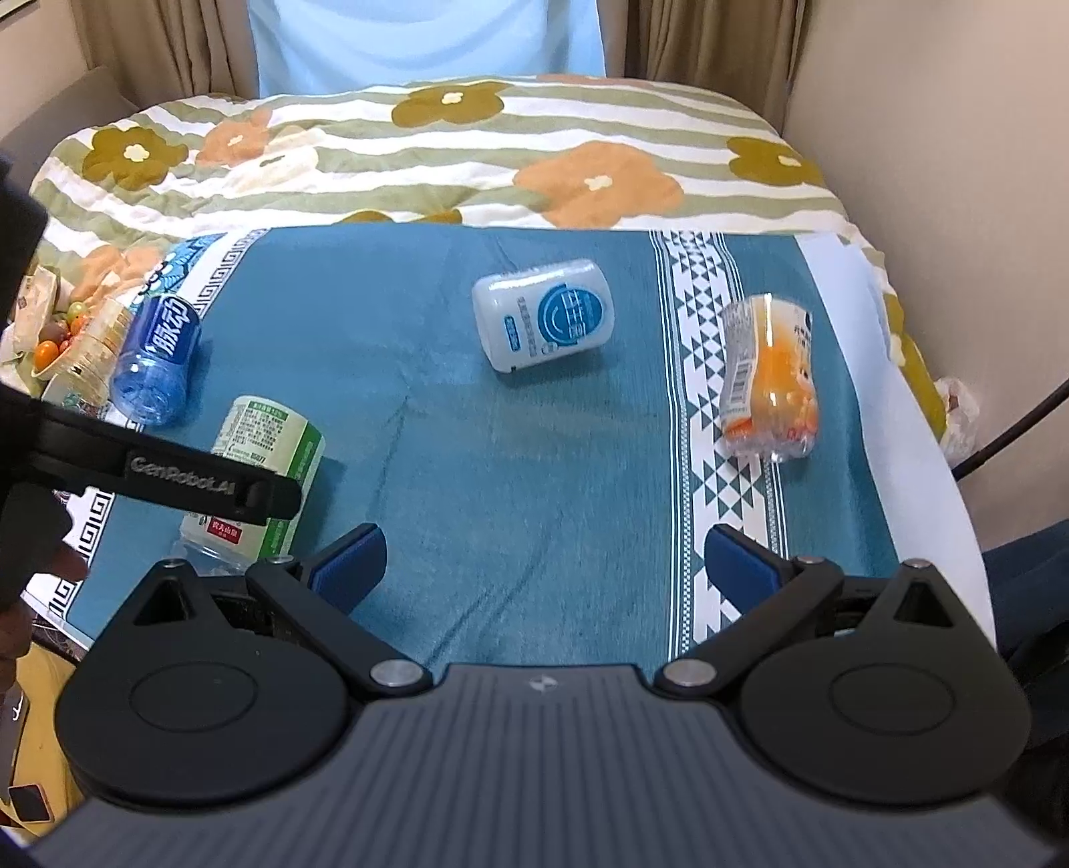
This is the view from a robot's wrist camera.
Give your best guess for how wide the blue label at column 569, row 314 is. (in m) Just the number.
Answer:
0.038
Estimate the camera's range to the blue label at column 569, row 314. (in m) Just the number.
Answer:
0.288
